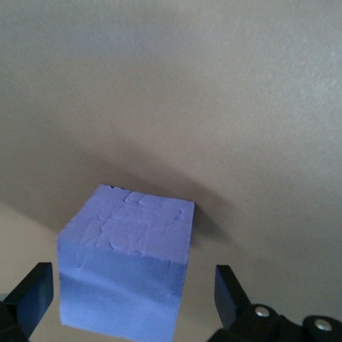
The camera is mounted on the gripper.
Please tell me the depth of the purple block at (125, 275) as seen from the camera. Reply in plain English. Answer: The purple block at (125, 275) sits 0.121 metres from the camera.
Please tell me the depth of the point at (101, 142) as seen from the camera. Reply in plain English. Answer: The point at (101, 142) sits 0.162 metres from the camera.
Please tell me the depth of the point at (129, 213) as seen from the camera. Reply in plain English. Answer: The point at (129, 213) sits 0.147 metres from the camera.
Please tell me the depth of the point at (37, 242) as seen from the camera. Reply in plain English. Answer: The point at (37, 242) sits 0.197 metres from the camera.
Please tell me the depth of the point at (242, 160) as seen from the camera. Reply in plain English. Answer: The point at (242, 160) sits 0.157 metres from the camera.
